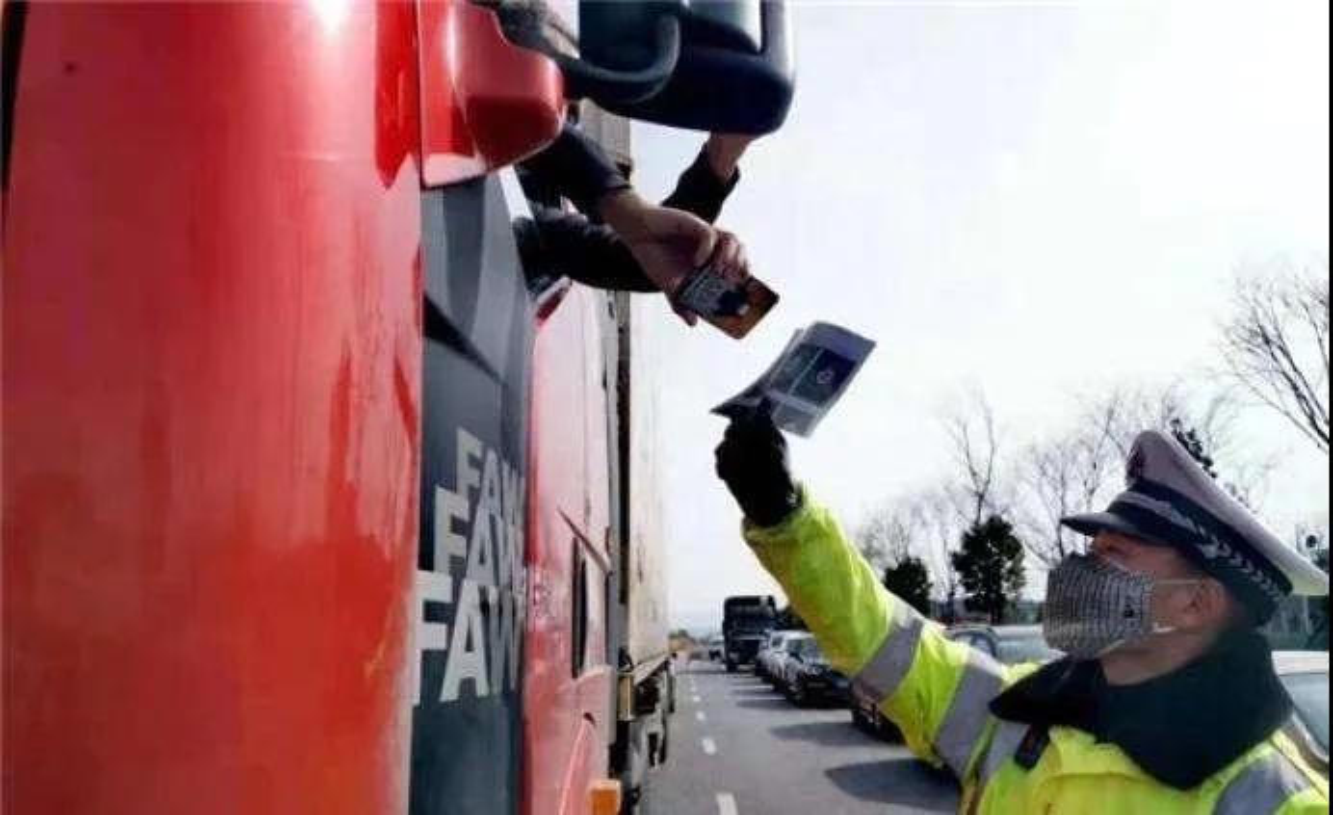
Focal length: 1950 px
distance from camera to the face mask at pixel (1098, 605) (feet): 6.6
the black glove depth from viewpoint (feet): 6.4
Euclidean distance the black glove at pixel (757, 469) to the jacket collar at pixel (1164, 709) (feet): 1.5
